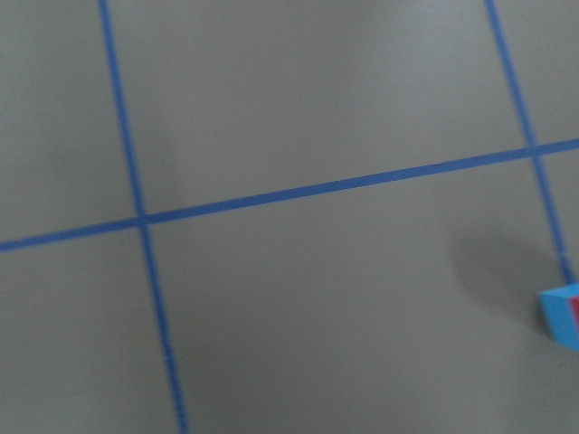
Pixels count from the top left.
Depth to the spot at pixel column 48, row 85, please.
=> 47.0 centimetres
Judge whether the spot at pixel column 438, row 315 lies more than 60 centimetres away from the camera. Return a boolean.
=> false
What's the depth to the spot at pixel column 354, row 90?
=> 43.6 centimetres
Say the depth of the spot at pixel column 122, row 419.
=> 43.4 centimetres
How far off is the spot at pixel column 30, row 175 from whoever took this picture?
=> 47.0 centimetres
